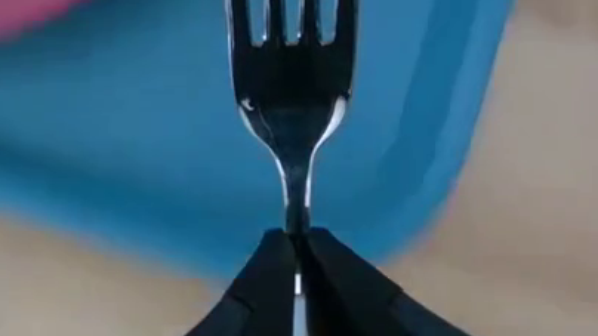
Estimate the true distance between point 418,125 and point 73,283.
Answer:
0.159 meters
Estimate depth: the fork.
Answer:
0.113 meters
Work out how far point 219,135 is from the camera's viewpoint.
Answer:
0.194 meters
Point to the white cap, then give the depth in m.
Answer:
white cap not visible
